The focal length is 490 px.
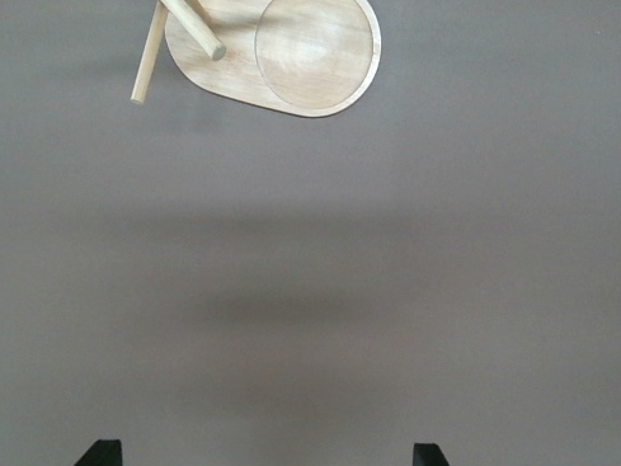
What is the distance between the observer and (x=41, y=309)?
22.29 inches

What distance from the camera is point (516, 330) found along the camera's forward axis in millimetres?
596

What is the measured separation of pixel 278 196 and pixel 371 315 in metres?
0.179

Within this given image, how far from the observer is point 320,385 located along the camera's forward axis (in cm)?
60.2

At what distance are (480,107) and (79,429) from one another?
616mm

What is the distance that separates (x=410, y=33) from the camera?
1.694 feet

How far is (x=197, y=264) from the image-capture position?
562 millimetres

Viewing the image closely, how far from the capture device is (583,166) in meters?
0.554

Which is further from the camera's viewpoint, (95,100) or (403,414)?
(403,414)

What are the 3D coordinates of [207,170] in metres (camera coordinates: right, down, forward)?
(-0.112, -0.067, 0.539)

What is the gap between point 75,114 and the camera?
520 mm

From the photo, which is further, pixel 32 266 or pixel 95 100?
pixel 32 266

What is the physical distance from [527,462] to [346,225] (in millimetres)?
411

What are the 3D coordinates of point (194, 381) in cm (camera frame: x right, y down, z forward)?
(-14.3, 18.4, 59.5)

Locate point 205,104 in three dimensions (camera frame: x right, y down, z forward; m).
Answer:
(-0.111, -0.134, 0.523)

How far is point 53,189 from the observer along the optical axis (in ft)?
1.760

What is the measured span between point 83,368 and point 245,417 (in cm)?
20.9

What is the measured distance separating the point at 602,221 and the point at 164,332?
0.526m

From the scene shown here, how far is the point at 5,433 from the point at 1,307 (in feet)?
0.574

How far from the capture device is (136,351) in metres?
0.583

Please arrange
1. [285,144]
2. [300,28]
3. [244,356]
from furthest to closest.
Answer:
[244,356], [285,144], [300,28]

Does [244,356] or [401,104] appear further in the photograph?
[244,356]

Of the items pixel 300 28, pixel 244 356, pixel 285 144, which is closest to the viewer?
pixel 300 28
